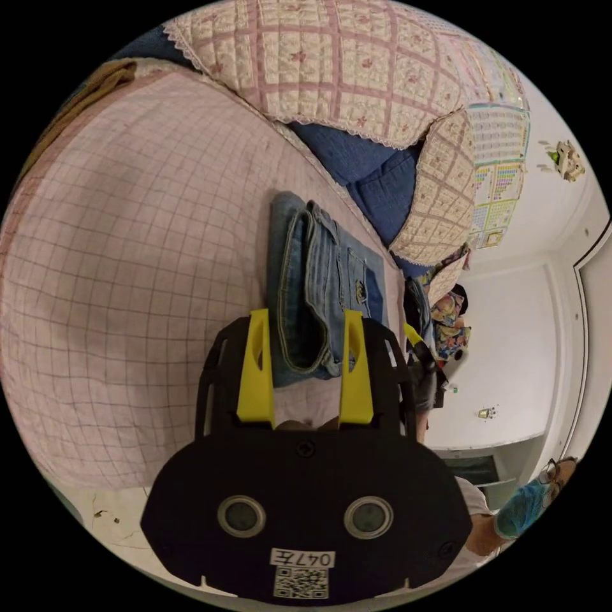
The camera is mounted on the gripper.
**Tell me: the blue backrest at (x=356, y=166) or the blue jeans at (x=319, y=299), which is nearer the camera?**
The blue jeans.

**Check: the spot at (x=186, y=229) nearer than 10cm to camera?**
no

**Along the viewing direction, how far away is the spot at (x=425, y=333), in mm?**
Close to 893mm.

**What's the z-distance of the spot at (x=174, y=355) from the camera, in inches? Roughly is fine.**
That's 5in.

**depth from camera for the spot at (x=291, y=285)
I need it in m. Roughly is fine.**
The camera is 0.20m from the spot at (x=291, y=285).

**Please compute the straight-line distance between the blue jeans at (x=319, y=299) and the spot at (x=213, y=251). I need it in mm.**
Somewhere around 137mm.

